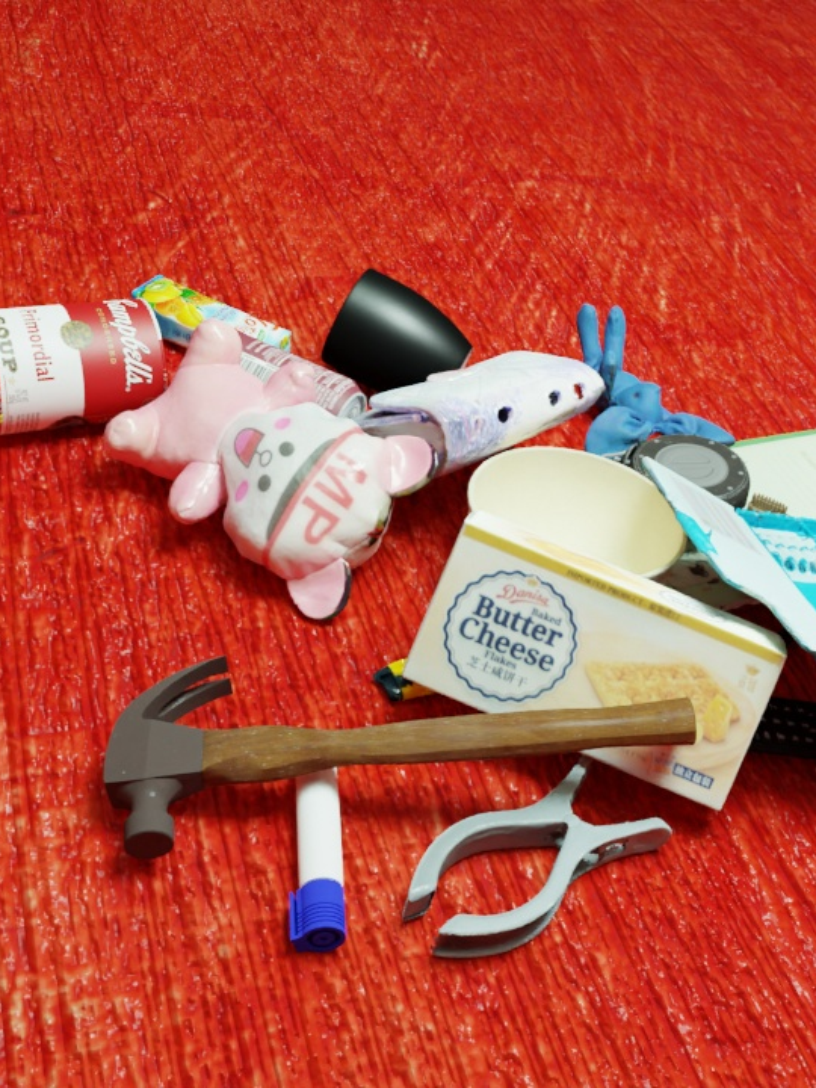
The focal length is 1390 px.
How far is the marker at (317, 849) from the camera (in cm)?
75.7
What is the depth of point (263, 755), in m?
0.76
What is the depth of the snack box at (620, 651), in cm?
83.4
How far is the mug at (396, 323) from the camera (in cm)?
110.5
